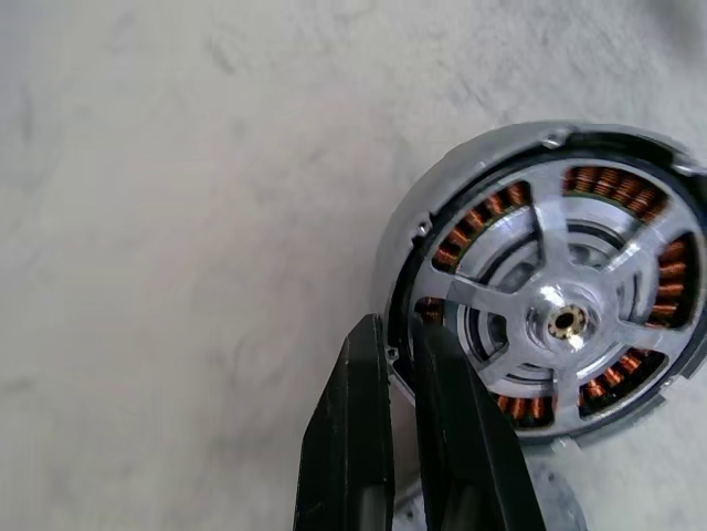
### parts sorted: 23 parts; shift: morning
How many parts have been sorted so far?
So far, 23 parts have been sorted.

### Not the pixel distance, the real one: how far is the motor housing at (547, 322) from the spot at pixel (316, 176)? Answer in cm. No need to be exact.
roughly 7 cm

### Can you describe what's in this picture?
A round silver motor with copper windings lies on a pale, mottled surface, with black gripper fingers reaching in and part of another round grey piece at the bottom edge.

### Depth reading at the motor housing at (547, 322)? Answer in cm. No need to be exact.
roughly 9 cm

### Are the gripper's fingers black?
Yes, they're black.

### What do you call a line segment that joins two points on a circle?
A chord

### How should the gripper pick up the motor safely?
Grip it by the solid outer rim and keep the fingertips out of the openings.

